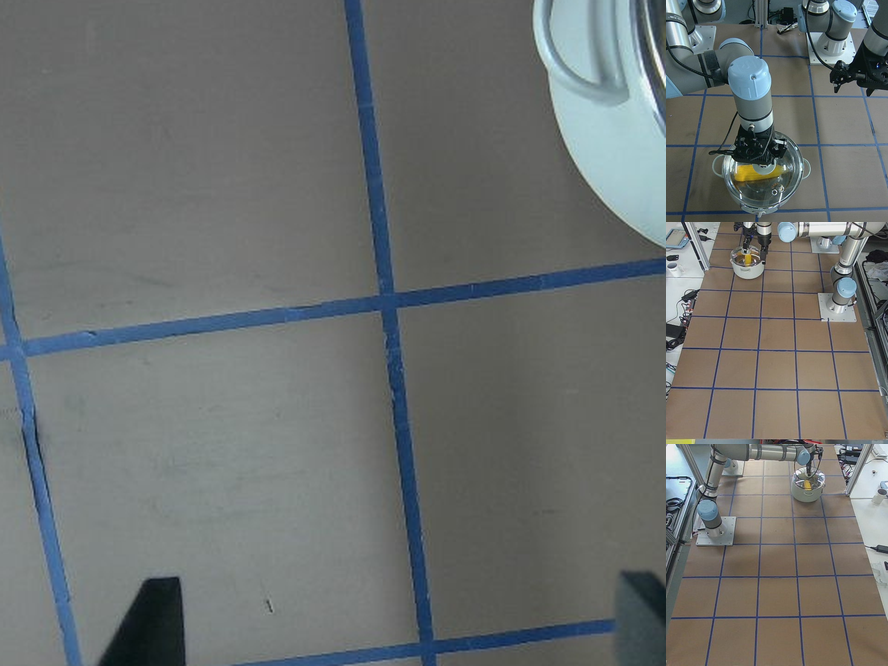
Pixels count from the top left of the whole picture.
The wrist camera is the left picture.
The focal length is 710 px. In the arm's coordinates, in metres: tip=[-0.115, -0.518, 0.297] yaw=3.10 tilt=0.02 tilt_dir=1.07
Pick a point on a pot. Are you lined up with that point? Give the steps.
Pot: pixel (642, 164)
Going straight down, the gripper lands at: (361, 368)
Offset right in the picture: about 0.131 m
Offset up in the picture: about 0.116 m
Picture right, in the arm's axes = (cos(yaw), sin(yaw)) = (cos(3.10), sin(3.10)) = (-0.999, 0.042)
Picture up, in the arm's axes = (-sin(yaw), cos(yaw)) = (-0.042, -0.999)
Move = offset right * picture right + offset up * picture up = 0.131 * (-0.999, 0.042) + 0.116 * (-0.042, -0.999) = (-0.136, -0.110) m
Goal = tip + move = (-0.115, -0.518) + (-0.136, -0.110) = (-0.251, -0.628) m
Distance to move = sqrt((-0.136)^2 + (-0.110)^2) = 0.175 m
Lined up (within 0.02 m)? 0.175 >= 0.02, so no
